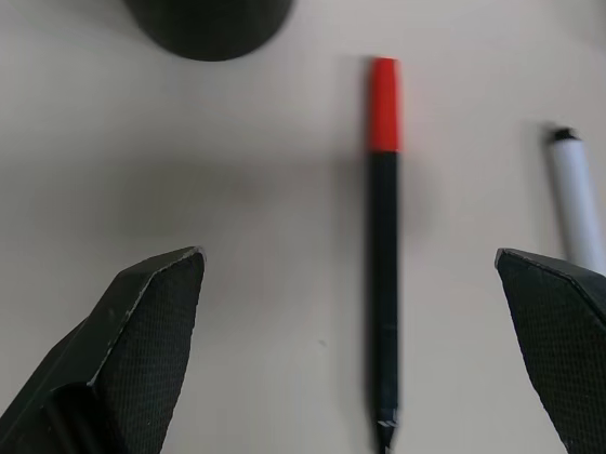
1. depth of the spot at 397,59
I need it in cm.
That's 17.0 centimetres.
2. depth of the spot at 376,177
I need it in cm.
That's 15.2 centimetres.
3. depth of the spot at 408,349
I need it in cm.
That's 15.3 centimetres.
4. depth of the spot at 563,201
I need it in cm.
That's 16.3 centimetres.
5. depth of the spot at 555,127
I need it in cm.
That's 16.8 centimetres.
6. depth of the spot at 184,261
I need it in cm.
That's 9.1 centimetres.
